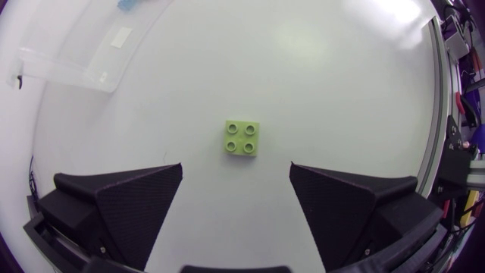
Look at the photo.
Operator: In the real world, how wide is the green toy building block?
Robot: 3.1 cm
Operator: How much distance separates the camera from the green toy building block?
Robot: 15.7 cm
